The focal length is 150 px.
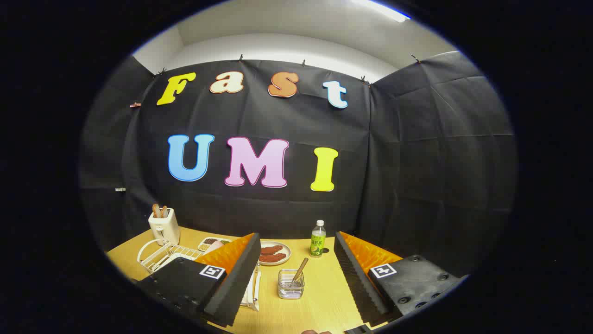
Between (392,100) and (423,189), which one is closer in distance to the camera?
(423,189)

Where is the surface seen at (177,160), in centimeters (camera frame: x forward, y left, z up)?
(67.0, 71.8, 8.3)

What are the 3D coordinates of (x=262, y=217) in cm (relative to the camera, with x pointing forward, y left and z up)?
(80.7, 21.2, -28.6)

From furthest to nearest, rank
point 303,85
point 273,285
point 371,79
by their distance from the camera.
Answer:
1. point 371,79
2. point 303,85
3. point 273,285

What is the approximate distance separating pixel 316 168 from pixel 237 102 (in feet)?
2.206

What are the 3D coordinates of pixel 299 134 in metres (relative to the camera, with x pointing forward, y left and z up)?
(0.872, 0.003, 0.264)

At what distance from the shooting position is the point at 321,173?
90.6 centimetres

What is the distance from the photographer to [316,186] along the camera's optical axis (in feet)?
2.944

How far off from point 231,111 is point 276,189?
23.52 inches

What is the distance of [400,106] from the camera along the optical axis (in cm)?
78.6

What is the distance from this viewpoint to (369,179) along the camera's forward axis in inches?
38.12

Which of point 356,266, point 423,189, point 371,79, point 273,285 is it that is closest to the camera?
point 356,266

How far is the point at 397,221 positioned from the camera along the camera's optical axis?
744 millimetres

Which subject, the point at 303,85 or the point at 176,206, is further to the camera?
the point at 303,85

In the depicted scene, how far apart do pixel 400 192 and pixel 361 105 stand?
0.780 meters

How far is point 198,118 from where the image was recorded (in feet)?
2.324

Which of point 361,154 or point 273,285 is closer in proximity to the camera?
point 273,285

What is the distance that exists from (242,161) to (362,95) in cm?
106.0

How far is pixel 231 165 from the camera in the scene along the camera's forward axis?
76.7cm

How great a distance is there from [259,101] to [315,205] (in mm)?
802

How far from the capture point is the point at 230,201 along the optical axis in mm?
767

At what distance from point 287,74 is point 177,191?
3.769ft

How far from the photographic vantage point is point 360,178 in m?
0.983
